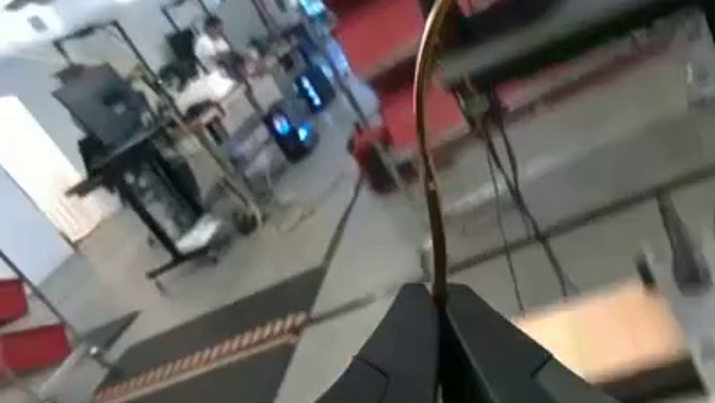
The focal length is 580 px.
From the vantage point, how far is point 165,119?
413.5 cm

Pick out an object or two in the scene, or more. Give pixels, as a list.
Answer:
- utensil (432, 181)

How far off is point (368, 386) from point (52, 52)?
17.295ft

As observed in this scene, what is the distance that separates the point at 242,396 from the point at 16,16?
366.3 centimetres

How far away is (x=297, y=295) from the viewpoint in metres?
2.873

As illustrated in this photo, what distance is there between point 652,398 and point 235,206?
4362mm

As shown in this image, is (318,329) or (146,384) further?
(146,384)

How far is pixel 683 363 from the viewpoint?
0.355 metres

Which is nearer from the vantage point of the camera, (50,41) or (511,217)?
(511,217)

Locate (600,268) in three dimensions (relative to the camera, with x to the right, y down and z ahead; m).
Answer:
(0.792, 0.219, 1.820)

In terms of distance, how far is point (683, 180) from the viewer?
1.970 metres

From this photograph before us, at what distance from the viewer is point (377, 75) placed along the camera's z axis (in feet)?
6.991

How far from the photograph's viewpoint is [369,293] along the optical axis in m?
2.502

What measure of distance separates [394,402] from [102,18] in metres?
5.341

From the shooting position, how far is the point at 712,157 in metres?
1.989

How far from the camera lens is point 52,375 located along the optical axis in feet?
10.480

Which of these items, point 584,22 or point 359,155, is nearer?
point 584,22

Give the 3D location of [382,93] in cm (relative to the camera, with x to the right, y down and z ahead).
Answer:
(10.2, -42.4, 226.6)
